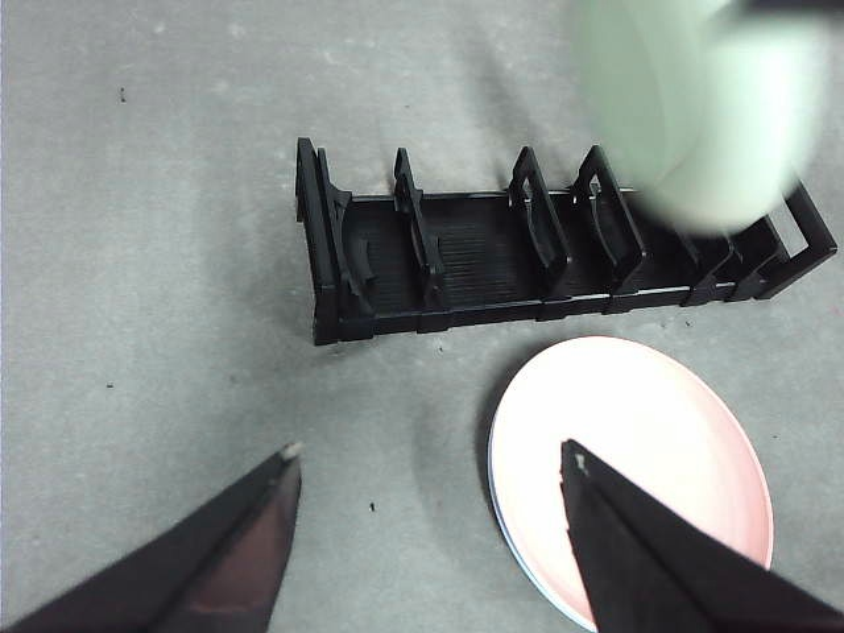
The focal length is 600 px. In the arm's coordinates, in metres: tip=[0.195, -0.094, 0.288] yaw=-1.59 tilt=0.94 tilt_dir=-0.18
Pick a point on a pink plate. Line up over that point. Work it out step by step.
Pink plate: at (634, 462)
Going straight down, the gripper lands at: (337, 613)
Error right in the picture ≈ 0.202 m
Error up in the picture ≈ 0.099 m
Picture right, in the arm's axes = (cos(yaw), sin(yaw)) = (cos(-1.59), sin(-1.59)) = (-0.019, -1.000)
Picture up, in the arm's axes = (-sin(yaw), cos(yaw)) = (1.000, -0.019)
Move = error right * picture right + error up * picture up = 0.202 * (-0.019, -1.000) + 0.099 * (1.000, -0.019) = (0.095, -0.204) m
Goal = tip + move = (0.195, -0.094) + (0.095, -0.204) = (0.290, -0.298) m
Length of the move = sqrt(0.095^2 + (-0.204)^2) = 0.225 m
Lined up to begin with (within 0.02 m)? 0.225 >= 0.02, so no
